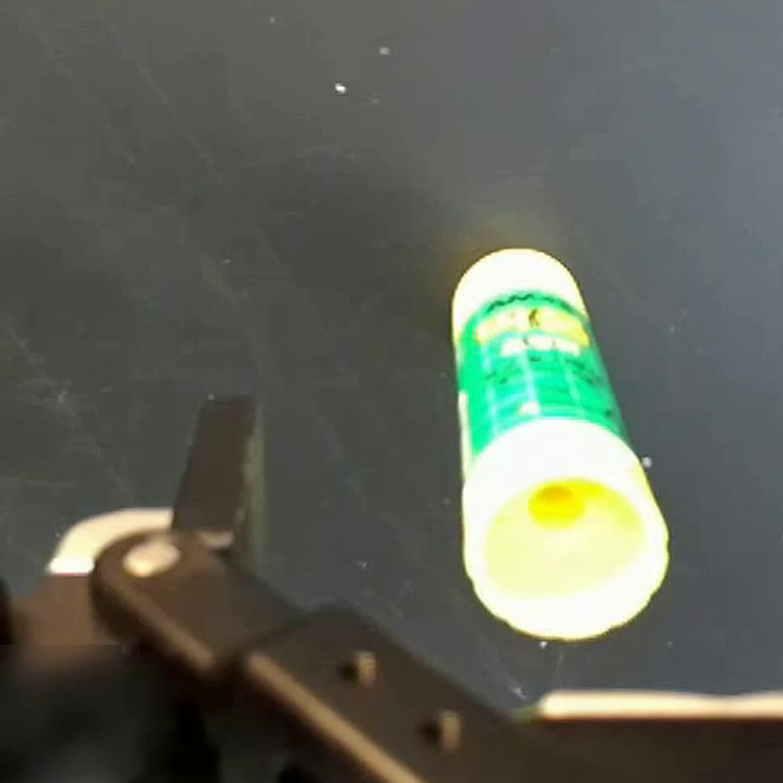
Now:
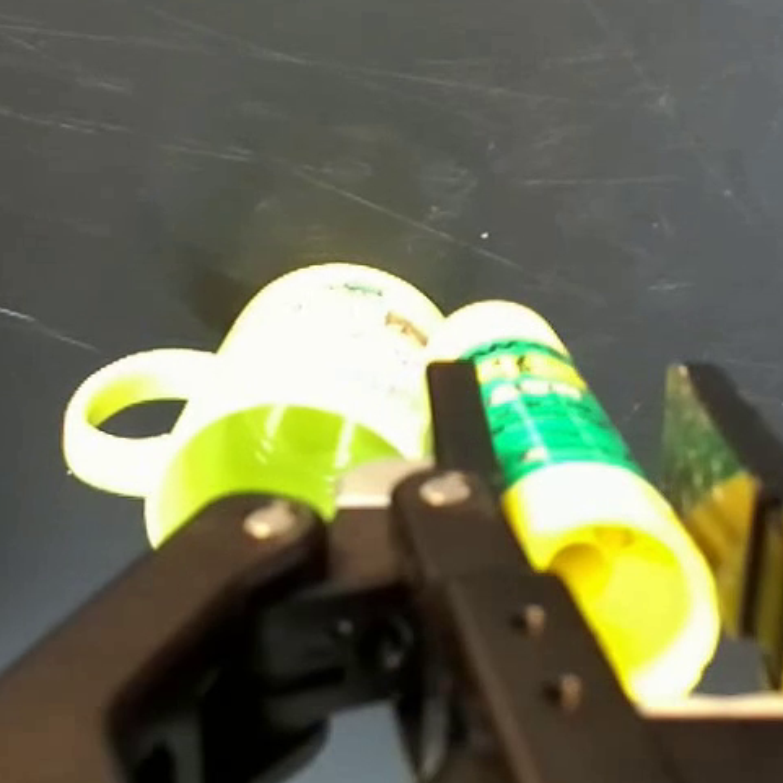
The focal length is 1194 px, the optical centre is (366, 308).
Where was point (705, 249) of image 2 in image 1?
hidden
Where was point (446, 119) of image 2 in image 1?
out of view
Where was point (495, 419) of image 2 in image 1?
moved
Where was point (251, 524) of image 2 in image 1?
on the gripper
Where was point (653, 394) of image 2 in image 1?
hidden
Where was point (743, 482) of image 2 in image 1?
on the gripper
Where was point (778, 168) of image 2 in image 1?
hidden
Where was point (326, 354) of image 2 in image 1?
out of view
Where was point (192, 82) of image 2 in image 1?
out of view
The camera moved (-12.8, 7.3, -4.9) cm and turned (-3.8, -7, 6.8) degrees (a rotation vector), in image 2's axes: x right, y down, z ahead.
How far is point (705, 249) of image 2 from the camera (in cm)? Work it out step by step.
Match in image 1: hidden, so can't triangulate
Estimated depth ~ 38.0 cm
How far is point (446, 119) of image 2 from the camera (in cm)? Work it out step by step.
Match in image 1: out of view, so can't triangulate
Estimated depth ~ 37.3 cm
